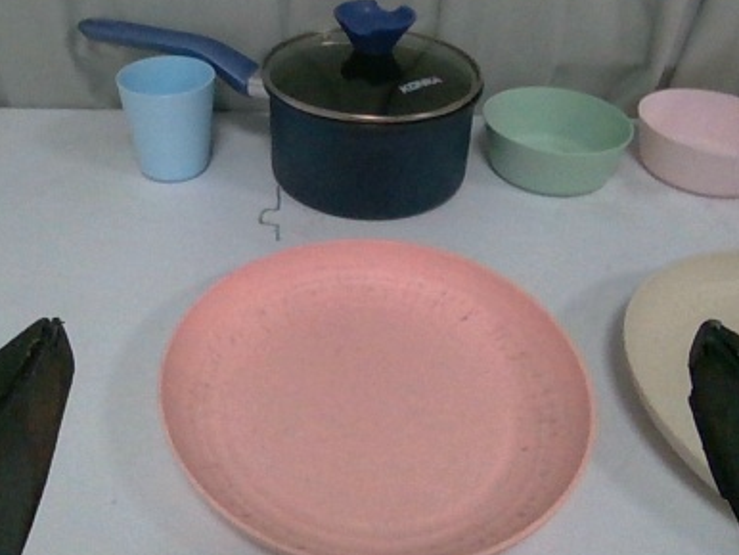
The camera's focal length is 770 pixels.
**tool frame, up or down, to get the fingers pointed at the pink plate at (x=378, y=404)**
down

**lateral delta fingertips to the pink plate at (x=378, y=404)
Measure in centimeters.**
right: 3.8 cm

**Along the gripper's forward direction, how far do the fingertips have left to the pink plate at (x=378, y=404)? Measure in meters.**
0.227 m

